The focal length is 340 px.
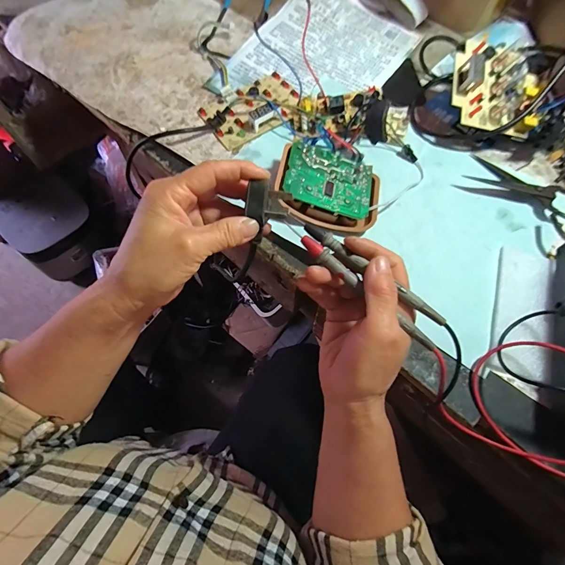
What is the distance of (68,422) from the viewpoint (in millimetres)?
290

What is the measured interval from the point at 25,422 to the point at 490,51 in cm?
60.6

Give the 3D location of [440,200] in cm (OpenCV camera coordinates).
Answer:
(18.5, -9.7, 40.2)

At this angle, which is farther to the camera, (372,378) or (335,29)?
(335,29)

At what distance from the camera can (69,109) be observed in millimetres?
633

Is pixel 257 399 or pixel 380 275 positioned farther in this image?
pixel 257 399

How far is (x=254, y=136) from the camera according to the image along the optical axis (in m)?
0.437

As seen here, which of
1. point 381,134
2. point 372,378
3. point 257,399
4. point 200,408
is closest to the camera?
point 372,378

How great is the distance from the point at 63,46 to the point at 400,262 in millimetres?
588

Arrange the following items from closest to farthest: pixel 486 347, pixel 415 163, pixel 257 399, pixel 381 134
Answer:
1. pixel 486 347
2. pixel 381 134
3. pixel 415 163
4. pixel 257 399

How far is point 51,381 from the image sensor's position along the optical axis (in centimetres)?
26.1

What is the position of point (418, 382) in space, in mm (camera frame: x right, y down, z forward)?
(125, 92, 317)

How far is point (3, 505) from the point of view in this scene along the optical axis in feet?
0.698

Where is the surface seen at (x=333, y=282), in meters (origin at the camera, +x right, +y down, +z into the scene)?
(0.041, 0.000, 0.274)

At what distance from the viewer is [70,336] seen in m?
0.253

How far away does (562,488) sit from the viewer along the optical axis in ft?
0.929

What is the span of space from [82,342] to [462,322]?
1.098 feet

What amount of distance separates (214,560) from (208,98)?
51.1cm

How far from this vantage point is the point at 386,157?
0.427 m

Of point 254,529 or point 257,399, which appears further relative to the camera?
point 257,399

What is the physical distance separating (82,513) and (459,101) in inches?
20.86

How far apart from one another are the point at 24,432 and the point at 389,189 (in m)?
0.420

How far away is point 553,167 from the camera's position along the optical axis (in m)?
0.422
